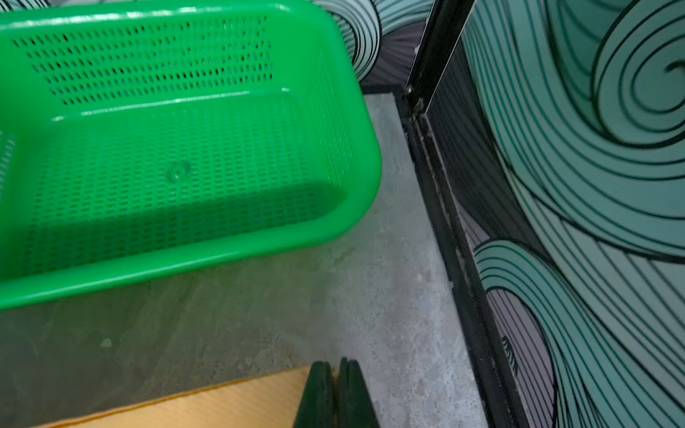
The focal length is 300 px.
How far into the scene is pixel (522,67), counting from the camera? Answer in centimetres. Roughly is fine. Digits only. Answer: 26
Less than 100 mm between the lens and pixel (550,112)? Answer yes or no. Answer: No.
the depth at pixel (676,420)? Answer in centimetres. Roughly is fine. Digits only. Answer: 19
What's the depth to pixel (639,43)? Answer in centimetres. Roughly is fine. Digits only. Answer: 18
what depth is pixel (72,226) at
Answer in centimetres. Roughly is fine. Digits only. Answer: 27
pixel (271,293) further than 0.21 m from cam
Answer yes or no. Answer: Yes.
